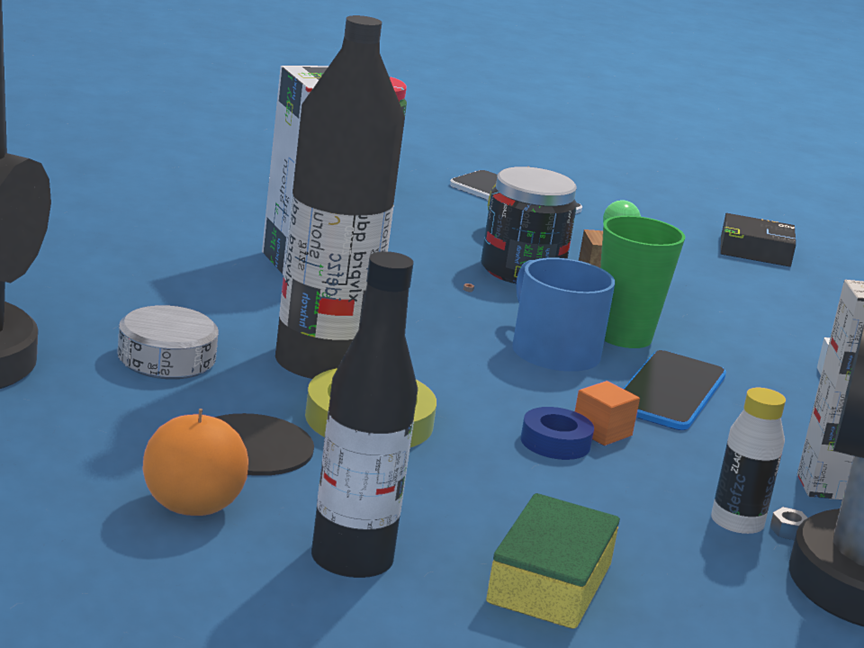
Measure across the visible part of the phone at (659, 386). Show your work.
Actual size ~ 7.2 cm
Edges: (631, 378), (707, 400)
Size in pixels = sqrt((707 - 631)**2 + (400 - 378)**2) = 79 px
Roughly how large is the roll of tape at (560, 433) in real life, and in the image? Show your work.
Actual size ~ 5.8 cm
Edges: (522, 426), (591, 439)
Size in pixels = sqrt((591 - 522)**2 + (439 - 426)**2) = 70 px
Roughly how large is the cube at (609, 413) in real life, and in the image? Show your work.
Actual size ~ 5.2 cm
Edges: (575, 407), (635, 419)
Size in pixels = sqrt((635 - 575)**2 + (419 - 407)**2) = 61 px
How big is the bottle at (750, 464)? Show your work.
Actual size ~ 11.6 cm
Edges: (735, 531), (768, 388)
Size in pixels = sqrt((768 - 735)**2 + (531 - 388)**2) = 147 px
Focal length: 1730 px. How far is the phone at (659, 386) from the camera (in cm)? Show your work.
Depth = focal length * actual size / size in pixels = 1730 * 7.2 / 79 = 157.7 cm
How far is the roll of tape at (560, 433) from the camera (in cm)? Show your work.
Depth = focal length * actual size / size in pixels = 1730 * 5.8 / 70 = 143.3 cm
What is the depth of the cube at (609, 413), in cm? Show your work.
Depth = focal length * actual size / size in pixels = 1730 * 5.2 / 61 = 147.5 cm
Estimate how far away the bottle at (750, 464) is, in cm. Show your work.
Depth = focal length * actual size / size in pixels = 1730 * 11.6 / 147 = 136.5 cm
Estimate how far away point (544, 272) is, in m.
1.64
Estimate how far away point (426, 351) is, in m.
1.60
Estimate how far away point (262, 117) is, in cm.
219.9
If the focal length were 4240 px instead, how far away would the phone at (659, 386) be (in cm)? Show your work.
Depth = focal length * actual size / size in pixels = 4240 * 7.2 / 79 = 386.4 cm
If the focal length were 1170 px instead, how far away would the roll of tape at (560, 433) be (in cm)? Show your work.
Depth = focal length * actual size / size in pixels = 1170 * 5.8 / 70 = 96.9 cm
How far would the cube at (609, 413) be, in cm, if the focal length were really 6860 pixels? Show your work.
Depth = focal length * actual size / size in pixels = 6860 * 5.2 / 61 = 584.8 cm
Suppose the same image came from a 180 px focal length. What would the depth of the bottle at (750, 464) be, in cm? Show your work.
Depth = focal length * actual size / size in pixels = 180 * 11.6 / 147 = 14.2 cm
